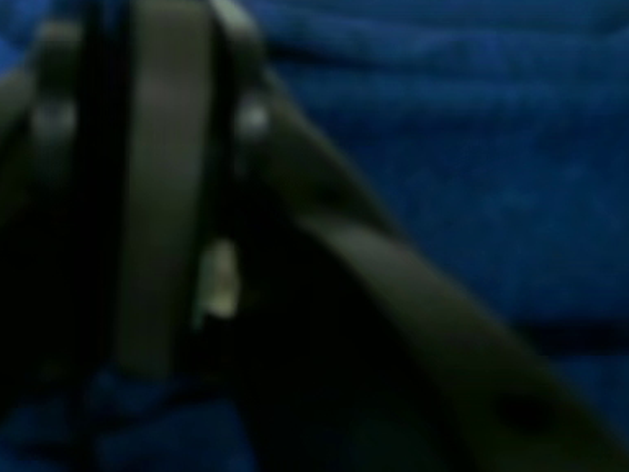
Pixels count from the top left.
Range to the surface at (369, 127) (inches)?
6.6

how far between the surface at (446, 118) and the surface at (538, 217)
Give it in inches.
1.0

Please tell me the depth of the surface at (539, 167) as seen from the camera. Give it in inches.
6.9

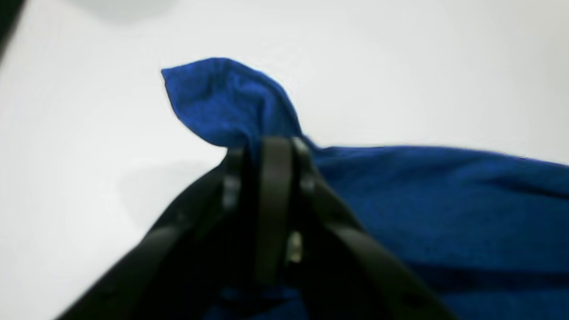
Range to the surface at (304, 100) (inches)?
8.1

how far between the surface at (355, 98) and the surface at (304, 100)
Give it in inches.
1.2

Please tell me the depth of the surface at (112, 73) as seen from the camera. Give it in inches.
7.6

